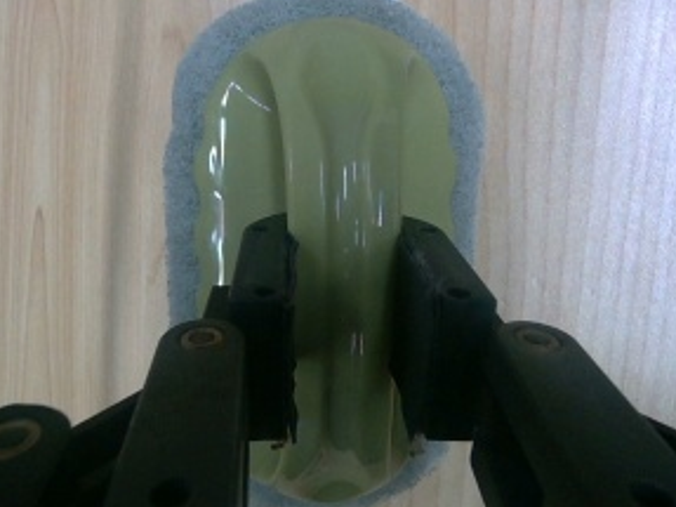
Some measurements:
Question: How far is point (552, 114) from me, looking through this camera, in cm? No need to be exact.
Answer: 16

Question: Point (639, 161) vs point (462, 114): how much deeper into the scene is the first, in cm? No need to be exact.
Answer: 3

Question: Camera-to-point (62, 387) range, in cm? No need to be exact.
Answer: 21

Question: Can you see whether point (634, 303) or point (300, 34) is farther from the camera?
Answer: point (634, 303)

